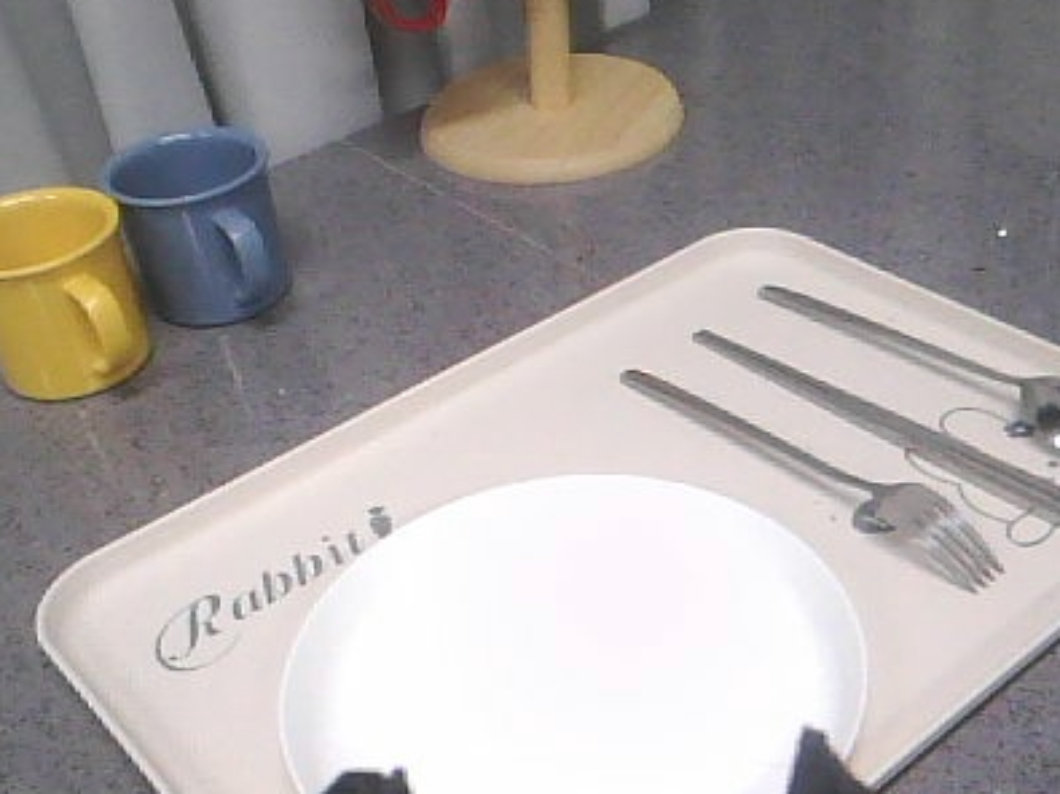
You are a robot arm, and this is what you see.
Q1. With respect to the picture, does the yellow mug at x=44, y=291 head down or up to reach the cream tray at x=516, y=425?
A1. down

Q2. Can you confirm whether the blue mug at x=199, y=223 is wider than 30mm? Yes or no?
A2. yes

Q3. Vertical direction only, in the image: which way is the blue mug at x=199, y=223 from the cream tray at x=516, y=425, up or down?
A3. up

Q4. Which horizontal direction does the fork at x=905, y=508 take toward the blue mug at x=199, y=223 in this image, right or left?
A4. left

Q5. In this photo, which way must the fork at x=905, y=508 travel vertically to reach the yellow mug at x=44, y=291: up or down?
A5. up

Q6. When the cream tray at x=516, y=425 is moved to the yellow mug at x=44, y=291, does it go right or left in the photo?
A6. left

